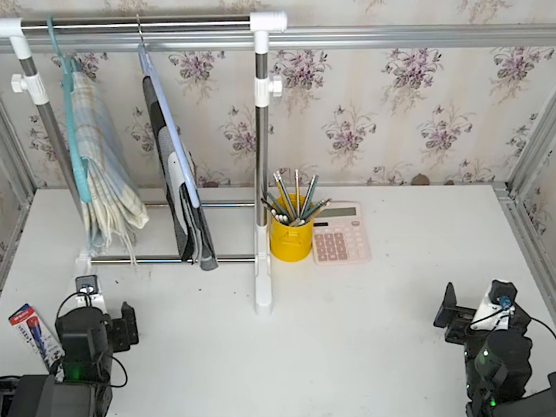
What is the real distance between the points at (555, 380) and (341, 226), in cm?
63.6
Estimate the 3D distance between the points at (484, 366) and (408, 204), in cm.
57.2
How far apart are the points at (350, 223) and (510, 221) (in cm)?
38.1
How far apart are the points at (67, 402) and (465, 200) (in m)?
0.997
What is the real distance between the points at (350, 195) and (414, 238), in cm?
19.5
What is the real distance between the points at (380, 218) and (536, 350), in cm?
41.3
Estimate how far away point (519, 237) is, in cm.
116.2
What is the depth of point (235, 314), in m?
1.040
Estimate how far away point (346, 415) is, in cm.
87.3
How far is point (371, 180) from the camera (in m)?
1.272
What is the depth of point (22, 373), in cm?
92.8
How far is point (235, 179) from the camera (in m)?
1.266
